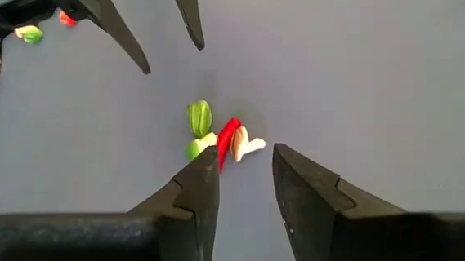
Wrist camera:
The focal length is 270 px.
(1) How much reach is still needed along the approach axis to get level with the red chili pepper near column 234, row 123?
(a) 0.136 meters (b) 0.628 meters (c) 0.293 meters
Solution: (a) 0.136 meters
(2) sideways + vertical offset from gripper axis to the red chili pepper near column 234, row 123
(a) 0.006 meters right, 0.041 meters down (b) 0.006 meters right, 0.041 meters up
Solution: (a) 0.006 meters right, 0.041 meters down
